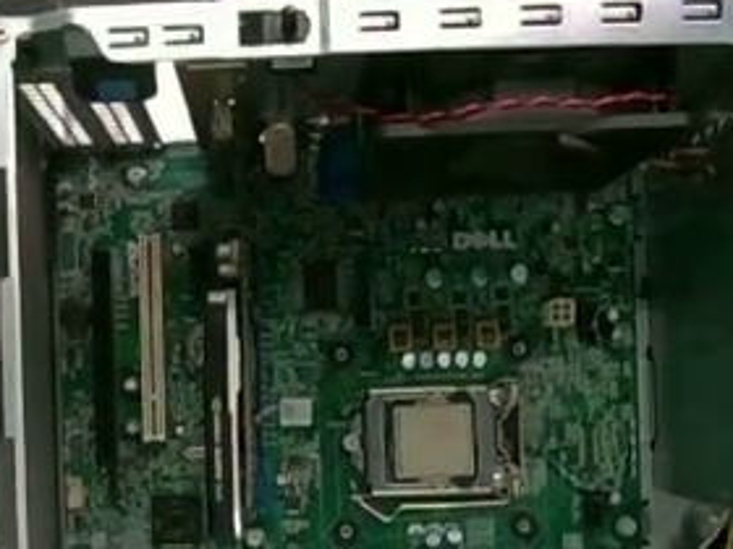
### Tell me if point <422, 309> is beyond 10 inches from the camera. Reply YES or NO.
YES

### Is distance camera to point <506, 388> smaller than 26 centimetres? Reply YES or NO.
NO

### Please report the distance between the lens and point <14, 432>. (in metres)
0.276 metres

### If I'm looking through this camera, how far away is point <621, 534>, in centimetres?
43.7 centimetres

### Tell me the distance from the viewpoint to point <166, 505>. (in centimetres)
42.1 centimetres

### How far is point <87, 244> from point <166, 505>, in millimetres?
115 millimetres

